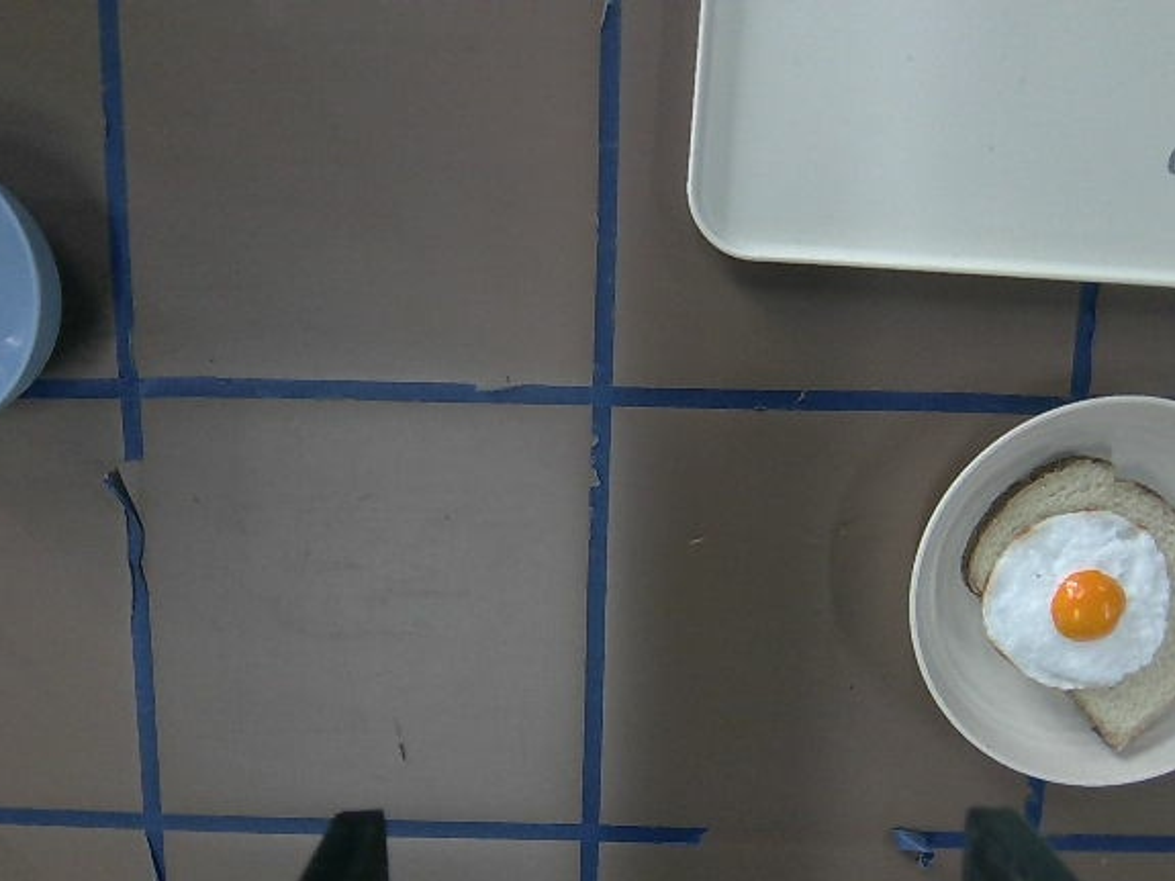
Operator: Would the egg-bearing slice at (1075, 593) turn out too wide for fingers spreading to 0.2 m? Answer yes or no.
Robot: No
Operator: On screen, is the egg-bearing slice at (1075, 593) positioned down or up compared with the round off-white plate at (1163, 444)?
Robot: Down
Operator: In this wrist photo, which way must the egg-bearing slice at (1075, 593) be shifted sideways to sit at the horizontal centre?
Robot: Left
